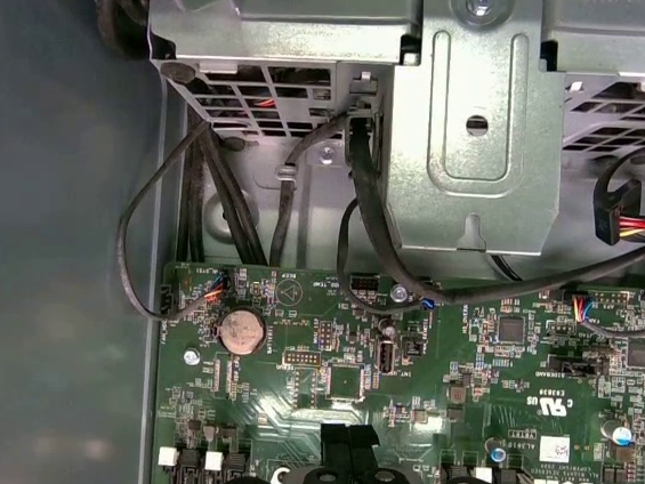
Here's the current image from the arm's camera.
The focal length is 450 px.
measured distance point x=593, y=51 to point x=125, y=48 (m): 0.150
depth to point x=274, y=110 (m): 0.179
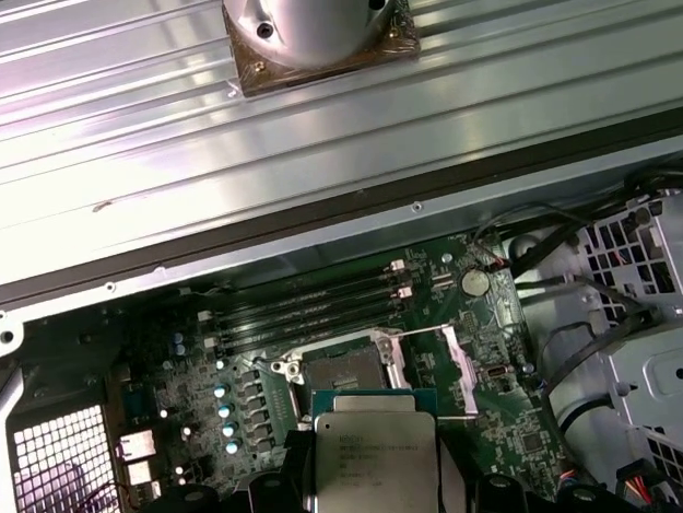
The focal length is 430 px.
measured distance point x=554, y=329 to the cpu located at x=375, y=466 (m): 0.239
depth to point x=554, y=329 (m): 0.328
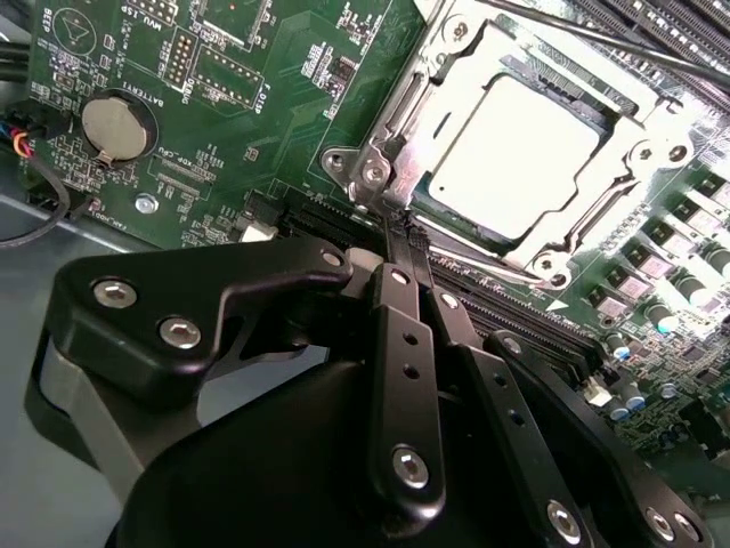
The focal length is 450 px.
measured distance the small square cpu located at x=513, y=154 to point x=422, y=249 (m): 0.040
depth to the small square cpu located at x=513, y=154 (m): 0.138
